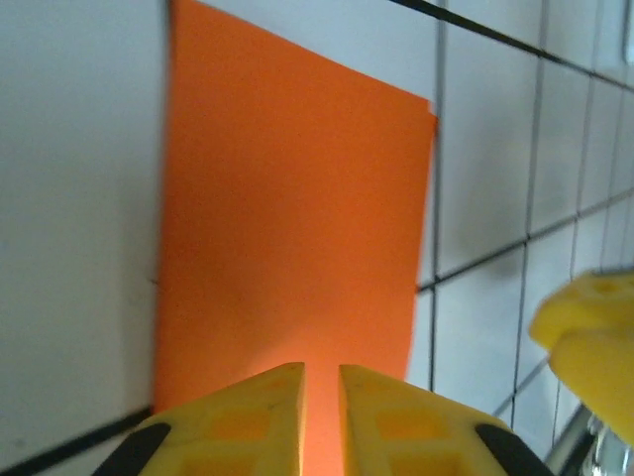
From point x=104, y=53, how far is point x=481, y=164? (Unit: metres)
~0.153 m.
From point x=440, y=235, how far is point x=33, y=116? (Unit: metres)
~0.136 m.
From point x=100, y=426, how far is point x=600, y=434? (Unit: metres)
~0.566 m.
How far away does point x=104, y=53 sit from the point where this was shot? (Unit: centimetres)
~6.9 cm.
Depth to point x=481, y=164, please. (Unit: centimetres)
~17.4 cm.
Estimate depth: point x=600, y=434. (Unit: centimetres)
~45.5 cm.
